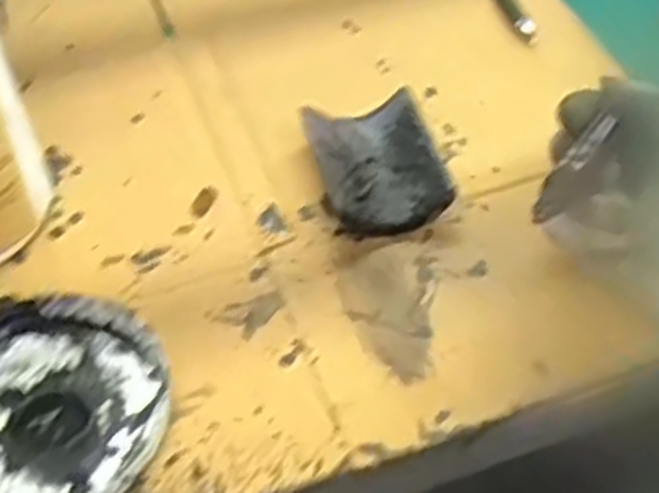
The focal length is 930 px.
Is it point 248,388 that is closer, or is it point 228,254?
point 248,388

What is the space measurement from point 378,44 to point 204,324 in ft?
0.834

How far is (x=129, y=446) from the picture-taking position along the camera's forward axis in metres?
0.407

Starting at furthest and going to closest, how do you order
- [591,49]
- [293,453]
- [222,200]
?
[591,49] → [222,200] → [293,453]

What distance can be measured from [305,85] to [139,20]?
13.5 centimetres

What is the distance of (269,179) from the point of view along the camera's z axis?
1.717 ft

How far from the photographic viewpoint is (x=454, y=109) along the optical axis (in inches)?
22.13

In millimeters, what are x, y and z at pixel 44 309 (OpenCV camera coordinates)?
(-138, 31, 458)

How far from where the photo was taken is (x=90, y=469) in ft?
1.315

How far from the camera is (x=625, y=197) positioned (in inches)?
16.19

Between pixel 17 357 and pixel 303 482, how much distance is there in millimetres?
153

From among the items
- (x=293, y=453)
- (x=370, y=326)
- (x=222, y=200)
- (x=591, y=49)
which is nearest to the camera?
(x=293, y=453)

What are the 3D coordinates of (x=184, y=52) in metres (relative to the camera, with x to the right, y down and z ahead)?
(-0.094, -0.126, 0.613)

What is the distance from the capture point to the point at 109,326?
17.90 inches

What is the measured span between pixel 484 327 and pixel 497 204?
86mm

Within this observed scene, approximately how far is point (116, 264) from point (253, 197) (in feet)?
0.270

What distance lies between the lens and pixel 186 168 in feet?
1.753

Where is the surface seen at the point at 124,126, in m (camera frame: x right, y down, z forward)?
(-0.123, -0.072, 0.564)

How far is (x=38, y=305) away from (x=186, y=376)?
0.085m

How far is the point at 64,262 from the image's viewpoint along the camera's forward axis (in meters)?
0.491

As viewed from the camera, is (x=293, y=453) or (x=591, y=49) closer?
(x=293, y=453)

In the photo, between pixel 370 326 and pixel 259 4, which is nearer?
pixel 370 326

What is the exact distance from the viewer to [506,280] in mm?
456
